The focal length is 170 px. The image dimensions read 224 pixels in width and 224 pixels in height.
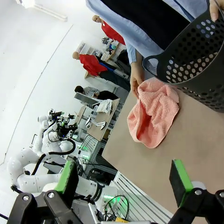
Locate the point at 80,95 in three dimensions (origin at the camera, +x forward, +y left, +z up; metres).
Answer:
(2.367, 0.455, 0.242)

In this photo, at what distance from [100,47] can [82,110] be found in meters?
1.62

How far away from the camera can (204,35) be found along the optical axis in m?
0.42

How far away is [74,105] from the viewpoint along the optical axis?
3.65 meters

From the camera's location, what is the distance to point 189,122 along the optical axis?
21.31 inches

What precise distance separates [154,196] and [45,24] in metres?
4.04

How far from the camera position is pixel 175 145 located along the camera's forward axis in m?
0.56

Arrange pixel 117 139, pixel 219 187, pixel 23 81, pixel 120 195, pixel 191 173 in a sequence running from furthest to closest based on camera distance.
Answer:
pixel 23 81, pixel 117 139, pixel 120 195, pixel 191 173, pixel 219 187

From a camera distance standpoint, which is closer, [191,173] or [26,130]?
[191,173]

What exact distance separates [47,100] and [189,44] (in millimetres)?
3414

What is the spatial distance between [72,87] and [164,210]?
3.36 metres

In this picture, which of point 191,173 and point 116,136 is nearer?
point 191,173

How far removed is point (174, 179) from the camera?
118 millimetres

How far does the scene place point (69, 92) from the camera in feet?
11.86

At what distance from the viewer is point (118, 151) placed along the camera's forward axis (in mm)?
982

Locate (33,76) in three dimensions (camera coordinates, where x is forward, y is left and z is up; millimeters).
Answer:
(3347, 1695, 765)

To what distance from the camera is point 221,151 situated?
0.37 metres
